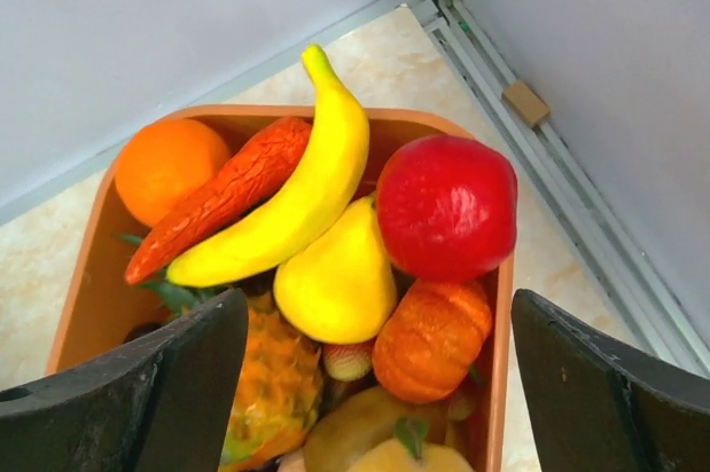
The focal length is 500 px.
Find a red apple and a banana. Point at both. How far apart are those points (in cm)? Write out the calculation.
Red apple: pixel (447, 179), depth ~ 23.6 cm
Banana: pixel (299, 213), depth ~ 27.5 cm
Offset across the image ~ 7.9 cm
Depth offset = 27.5 - 23.6 = 3.9 cm
Straight-line distance = sqrt(offset across the image**2 + depth offset**2) = sqrt(7.9**2 + 3.9**2) = 8.8 cm
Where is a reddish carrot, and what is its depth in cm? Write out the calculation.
Pixel: (251, 177)
Edge pixels: (202, 186), (232, 219)
Apparent size = sqrt((232 - 202)**2 + (219 - 186)**2) = 45 px
Real size ~ 2.6 cm
Distance = focal length * real size / apparent size = 500 * 2.6 / 45 = 28.9 cm
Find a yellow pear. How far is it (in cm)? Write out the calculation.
Pixel: (336, 295)
Edge pixels: (321, 235), (349, 342)
Apparent size = sqrt((349 - 321)**2 + (342 - 235)**2) = 111 px
Real size ~ 6.4 cm
Distance = focal length * real size / apparent size = 500 * 6.4 / 111 = 28.8 cm
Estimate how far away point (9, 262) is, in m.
0.529
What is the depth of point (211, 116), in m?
0.335
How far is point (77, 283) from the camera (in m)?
0.318
